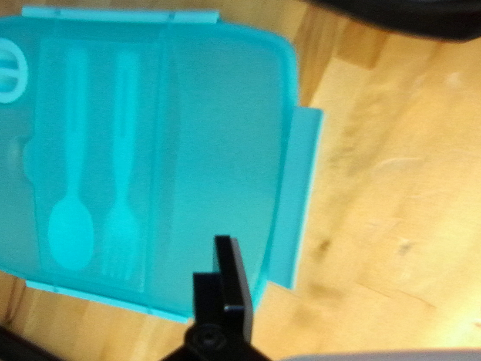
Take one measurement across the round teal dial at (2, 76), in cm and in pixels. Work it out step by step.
Real span ≈ 3.9 cm
Endpoints: (2, 38), (2, 102)
Span in pixels = 102 - 38 = 64 px
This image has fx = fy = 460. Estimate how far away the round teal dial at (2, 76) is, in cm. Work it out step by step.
Distance = focal length × real span / span in pixels = 460 × 3.9 / 64 = 28.0 cm
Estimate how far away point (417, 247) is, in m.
0.323
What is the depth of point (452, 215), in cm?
31.1
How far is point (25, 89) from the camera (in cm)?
28.9
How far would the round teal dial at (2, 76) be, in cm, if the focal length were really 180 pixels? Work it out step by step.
Distance = focal length × real span / span in pixels = 180 × 3.9 / 64 = 11.0 cm
